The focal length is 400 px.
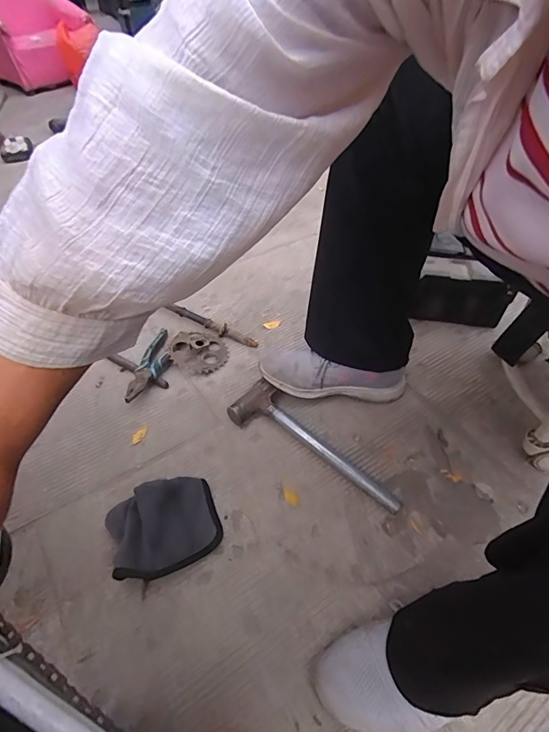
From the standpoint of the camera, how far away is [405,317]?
76.8cm

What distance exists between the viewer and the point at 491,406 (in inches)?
26.61

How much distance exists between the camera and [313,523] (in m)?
0.544

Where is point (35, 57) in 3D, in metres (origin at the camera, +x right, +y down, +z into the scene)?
(-1.241, -1.597, 2.114)

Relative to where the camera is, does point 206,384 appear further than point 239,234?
Yes

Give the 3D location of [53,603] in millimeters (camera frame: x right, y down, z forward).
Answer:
(-268, 288, 485)

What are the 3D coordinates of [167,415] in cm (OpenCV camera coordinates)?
(-17.9, 8.4, 67.6)

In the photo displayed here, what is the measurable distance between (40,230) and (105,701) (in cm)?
47.3

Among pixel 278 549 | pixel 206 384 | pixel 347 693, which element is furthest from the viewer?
pixel 206 384

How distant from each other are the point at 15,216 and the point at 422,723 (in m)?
0.530

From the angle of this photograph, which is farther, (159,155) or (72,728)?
(72,728)

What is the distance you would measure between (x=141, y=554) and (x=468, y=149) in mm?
506

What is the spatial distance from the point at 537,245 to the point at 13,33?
2.833 meters

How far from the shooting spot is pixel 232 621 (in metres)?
0.470

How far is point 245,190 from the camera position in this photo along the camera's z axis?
0.222m

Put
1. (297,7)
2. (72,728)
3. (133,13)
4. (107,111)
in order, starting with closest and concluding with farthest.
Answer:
(297,7) < (107,111) < (72,728) < (133,13)

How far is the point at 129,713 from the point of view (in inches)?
16.13

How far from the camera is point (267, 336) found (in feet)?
2.623

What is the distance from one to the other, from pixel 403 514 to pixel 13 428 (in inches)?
19.55

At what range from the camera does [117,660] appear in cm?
44.6

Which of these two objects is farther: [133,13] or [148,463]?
[133,13]

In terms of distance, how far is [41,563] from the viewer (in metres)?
0.517

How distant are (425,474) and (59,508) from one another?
0.531m
